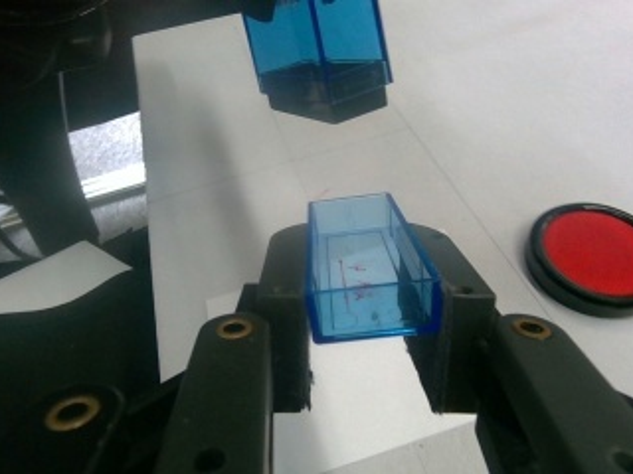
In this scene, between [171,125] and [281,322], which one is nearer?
[281,322]

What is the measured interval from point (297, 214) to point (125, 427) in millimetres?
226

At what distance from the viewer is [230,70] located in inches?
15.36

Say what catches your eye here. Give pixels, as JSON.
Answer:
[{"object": "clear blue cap", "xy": [370, 269]}]

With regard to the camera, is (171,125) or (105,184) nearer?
(171,125)

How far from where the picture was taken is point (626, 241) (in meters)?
0.23

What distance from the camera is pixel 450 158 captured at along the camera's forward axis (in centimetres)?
29.6

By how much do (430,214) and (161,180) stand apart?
0.626 ft

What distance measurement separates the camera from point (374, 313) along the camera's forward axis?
3.09 inches

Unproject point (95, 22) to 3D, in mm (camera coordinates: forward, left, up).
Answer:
(317, 164, 160)

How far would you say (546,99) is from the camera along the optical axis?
32.5cm

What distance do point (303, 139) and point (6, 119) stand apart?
248 millimetres

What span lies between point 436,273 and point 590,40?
400 millimetres

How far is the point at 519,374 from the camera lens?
0.06m

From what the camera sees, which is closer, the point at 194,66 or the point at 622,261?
the point at 622,261

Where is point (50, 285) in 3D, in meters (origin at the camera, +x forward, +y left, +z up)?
(0.302, 0.187, -0.034)

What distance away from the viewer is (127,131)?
141.7 cm

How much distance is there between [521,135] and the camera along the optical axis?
0.997 feet
